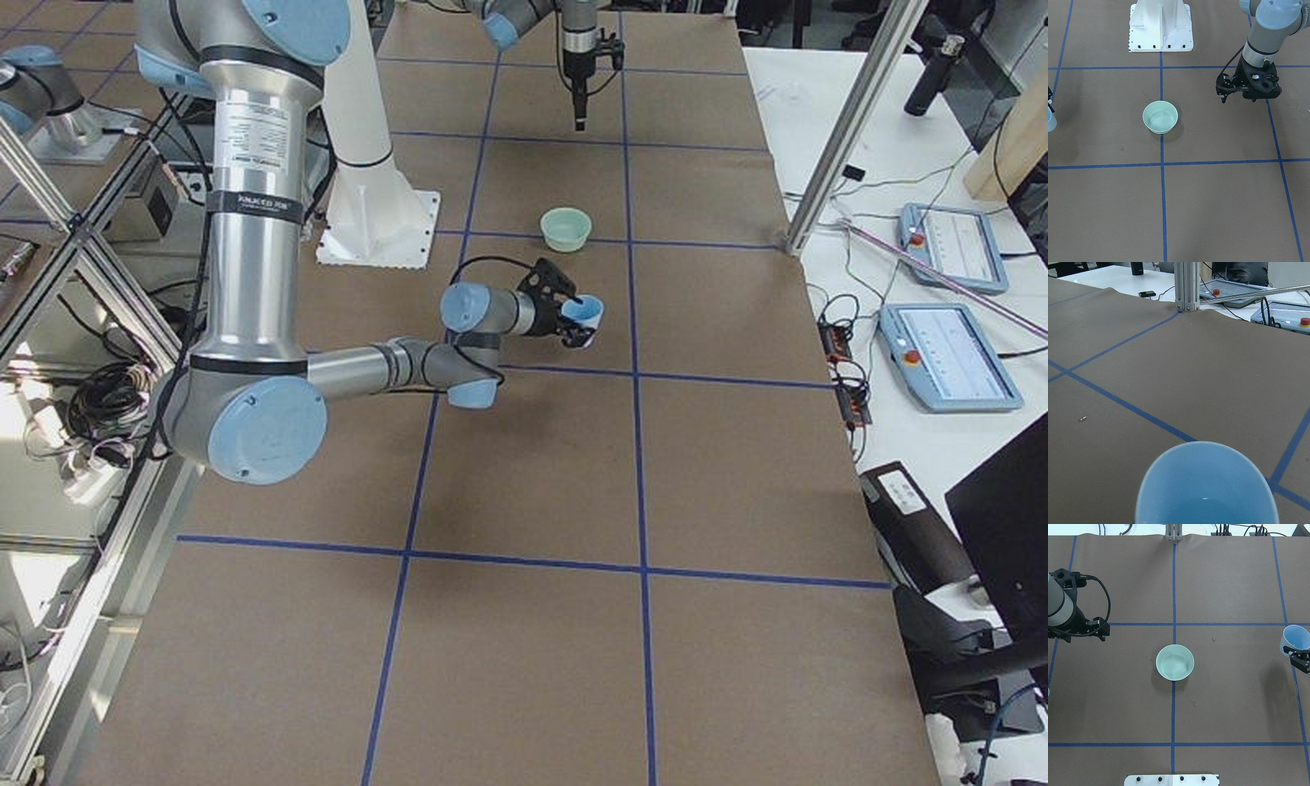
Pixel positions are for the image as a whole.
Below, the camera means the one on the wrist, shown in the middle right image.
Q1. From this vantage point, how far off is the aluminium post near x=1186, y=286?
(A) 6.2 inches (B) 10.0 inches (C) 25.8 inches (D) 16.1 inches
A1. C

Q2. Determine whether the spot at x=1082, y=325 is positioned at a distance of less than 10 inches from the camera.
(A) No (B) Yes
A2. A

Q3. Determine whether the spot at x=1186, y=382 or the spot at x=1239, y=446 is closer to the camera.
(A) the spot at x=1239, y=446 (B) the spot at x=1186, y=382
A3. A

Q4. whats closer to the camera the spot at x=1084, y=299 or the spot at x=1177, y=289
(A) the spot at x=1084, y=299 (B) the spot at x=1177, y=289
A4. B

